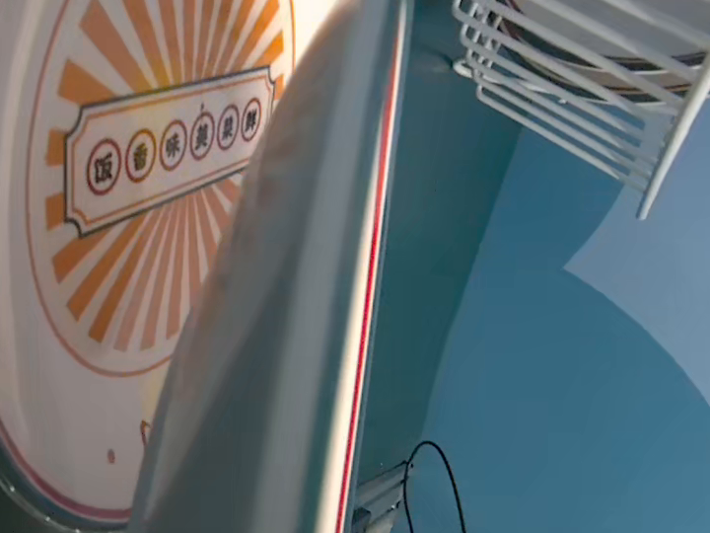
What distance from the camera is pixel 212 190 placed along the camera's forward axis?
0.627ft

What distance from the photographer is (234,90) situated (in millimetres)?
187

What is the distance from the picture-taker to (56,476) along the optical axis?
0.142 m

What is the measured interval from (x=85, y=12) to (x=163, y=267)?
0.240 feet

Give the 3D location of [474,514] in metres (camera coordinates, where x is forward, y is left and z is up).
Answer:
(0.815, -0.120, -0.260)

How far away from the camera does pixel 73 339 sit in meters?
0.146

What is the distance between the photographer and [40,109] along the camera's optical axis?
116 millimetres

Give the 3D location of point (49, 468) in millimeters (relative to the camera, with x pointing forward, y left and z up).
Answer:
(139, 69, -44)

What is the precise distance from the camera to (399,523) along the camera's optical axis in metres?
0.824

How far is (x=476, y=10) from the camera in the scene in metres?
0.368

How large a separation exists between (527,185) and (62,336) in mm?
733

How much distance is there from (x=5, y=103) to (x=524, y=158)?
77.0 centimetres

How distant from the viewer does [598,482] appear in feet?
2.620

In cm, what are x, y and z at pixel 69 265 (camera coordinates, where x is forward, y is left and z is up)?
(13.9, 6.4, 0.0)

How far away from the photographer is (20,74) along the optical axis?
0.103 metres
